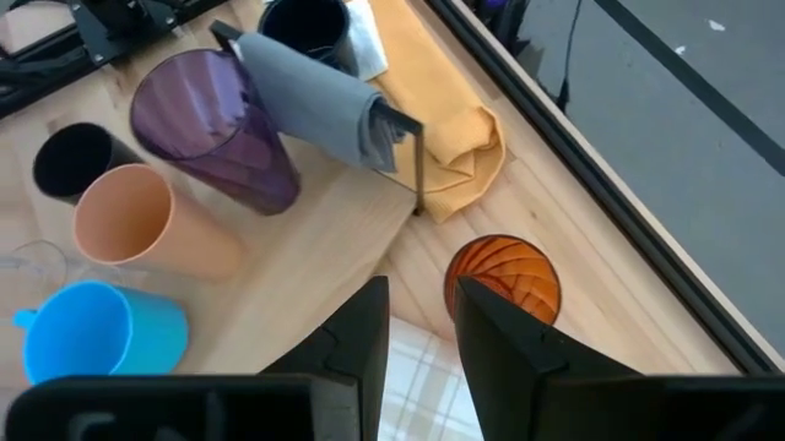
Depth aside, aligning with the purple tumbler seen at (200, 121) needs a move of 166 mm left and 19 mm up.
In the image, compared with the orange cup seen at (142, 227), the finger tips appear lower.
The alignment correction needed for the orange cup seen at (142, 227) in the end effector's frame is 221 mm left and 66 mm down.
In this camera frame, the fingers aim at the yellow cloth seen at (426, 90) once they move up.
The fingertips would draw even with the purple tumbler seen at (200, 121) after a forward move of 238 mm.
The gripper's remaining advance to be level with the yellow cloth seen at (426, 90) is 412 mm.
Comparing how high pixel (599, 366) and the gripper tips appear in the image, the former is lower.
